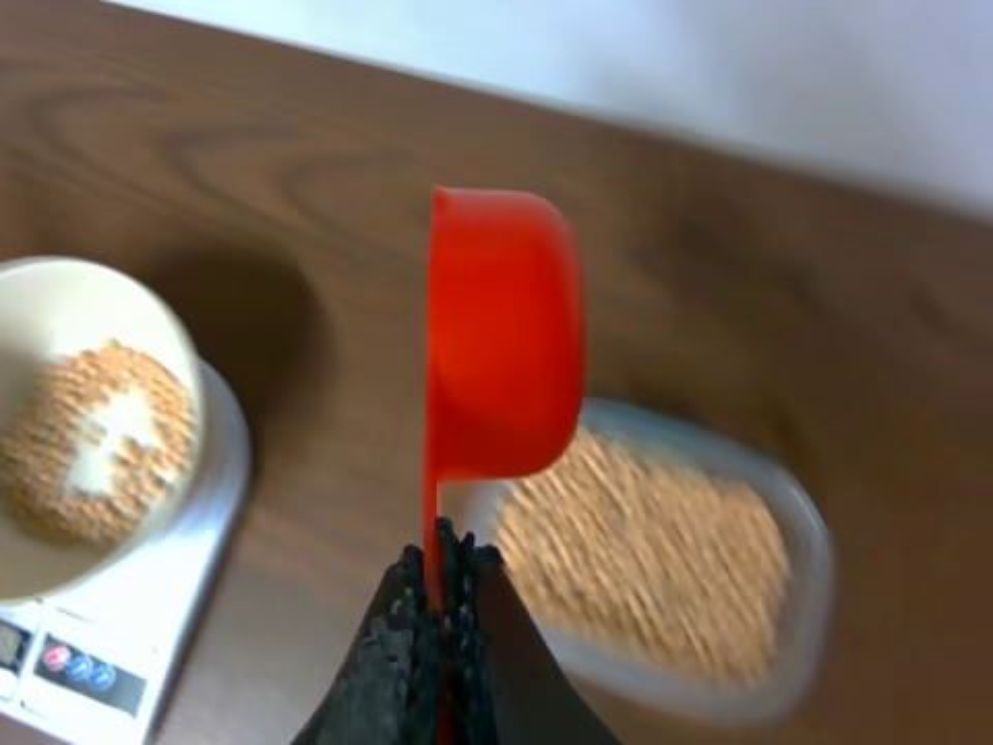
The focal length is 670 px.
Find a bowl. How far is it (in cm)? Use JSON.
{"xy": [34, 423], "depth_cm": 38.0}
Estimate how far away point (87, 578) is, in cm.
30.3
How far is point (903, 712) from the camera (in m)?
0.35
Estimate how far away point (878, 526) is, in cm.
37.8
